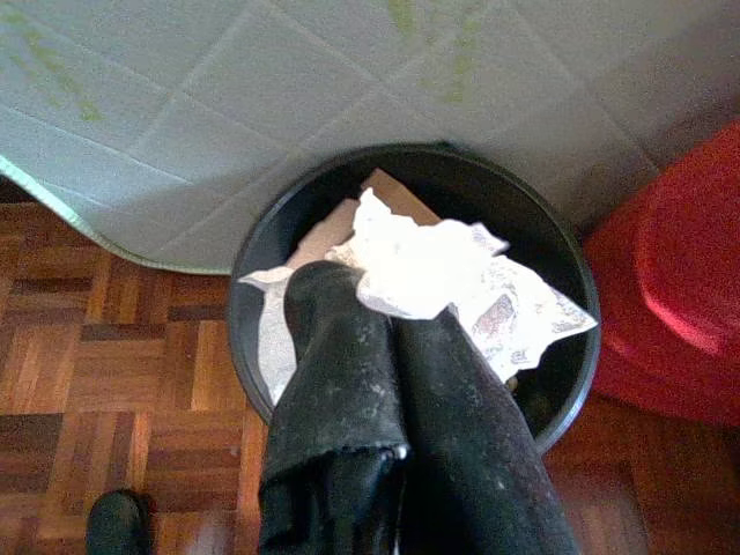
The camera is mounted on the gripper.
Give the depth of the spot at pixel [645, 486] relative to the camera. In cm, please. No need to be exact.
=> The camera is 58 cm from the spot at pixel [645, 486].
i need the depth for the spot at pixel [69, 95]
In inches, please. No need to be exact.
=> I'd estimate 13 in.
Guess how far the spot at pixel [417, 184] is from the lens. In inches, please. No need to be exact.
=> Roughly 18 in from the viewpoint.
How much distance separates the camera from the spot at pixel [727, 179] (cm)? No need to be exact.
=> Maybe 31 cm.
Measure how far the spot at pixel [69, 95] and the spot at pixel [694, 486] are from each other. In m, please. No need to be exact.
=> Roughly 0.78 m.
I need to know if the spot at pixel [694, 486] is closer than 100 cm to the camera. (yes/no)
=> yes
